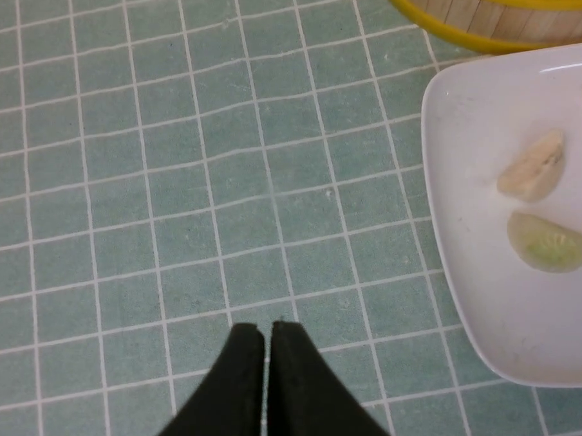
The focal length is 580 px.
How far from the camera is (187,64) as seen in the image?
0.473 meters

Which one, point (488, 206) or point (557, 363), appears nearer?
point (557, 363)

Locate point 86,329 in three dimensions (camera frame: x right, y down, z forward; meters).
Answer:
(-0.148, 0.081, 0.413)

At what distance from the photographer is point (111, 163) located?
0.451 m

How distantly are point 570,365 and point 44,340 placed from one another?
35.9cm

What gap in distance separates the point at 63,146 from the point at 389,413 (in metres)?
0.317

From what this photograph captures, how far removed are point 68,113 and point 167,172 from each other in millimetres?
101

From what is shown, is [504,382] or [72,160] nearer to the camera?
[504,382]

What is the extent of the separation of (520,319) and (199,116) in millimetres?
276

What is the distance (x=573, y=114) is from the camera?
0.440m

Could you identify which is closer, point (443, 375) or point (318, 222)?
point (443, 375)

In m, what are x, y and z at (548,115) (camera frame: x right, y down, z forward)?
(0.187, -0.075, 0.440)

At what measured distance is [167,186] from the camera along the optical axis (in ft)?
1.452

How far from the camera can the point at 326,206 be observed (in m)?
0.433

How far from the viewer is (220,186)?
440 millimetres

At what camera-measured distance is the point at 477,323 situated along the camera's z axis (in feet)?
1.282

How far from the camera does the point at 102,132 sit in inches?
18.08

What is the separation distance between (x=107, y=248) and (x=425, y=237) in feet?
0.769

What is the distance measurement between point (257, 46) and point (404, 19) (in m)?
0.120

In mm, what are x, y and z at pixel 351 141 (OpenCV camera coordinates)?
(46, -59, 447)

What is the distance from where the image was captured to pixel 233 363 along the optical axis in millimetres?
95
